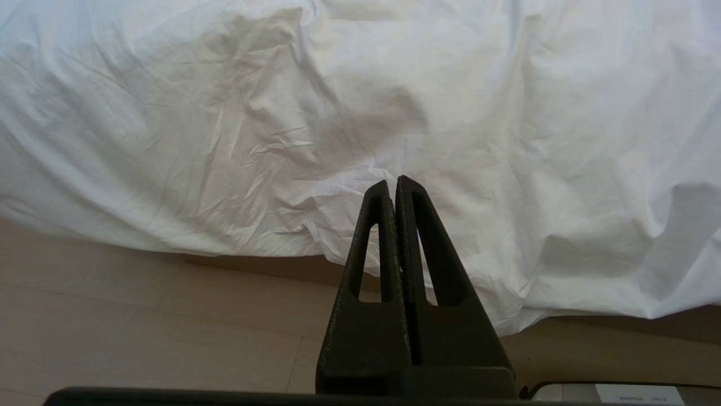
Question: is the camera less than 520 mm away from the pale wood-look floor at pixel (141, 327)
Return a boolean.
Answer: False

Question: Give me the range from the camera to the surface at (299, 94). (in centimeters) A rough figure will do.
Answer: 41 cm or so.

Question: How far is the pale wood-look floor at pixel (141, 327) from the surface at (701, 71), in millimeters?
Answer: Around 1003 mm, point to point.

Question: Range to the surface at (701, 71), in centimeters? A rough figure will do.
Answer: 33 cm.

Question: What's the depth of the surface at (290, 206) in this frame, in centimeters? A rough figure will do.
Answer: About 46 cm from the camera.

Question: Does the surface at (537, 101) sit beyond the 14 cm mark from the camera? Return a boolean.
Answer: True

